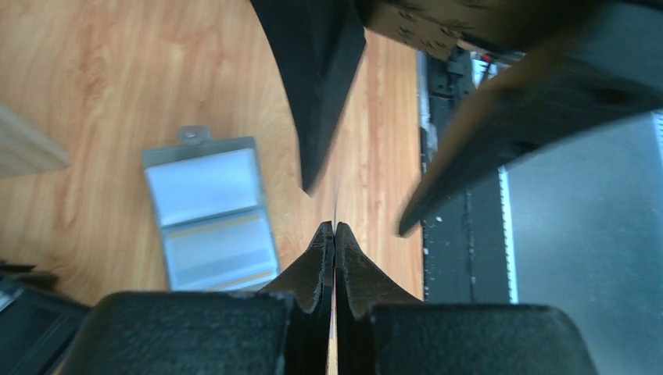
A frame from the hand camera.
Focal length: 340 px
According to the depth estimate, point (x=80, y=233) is 0.299 m from the camera.
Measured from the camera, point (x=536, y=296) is 0.430 m away.
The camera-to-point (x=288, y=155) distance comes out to 0.375 m.
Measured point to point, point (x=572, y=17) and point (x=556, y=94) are 0.016 m apart.
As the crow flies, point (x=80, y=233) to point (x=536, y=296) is 0.513 m.
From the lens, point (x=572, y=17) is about 0.070 m away.
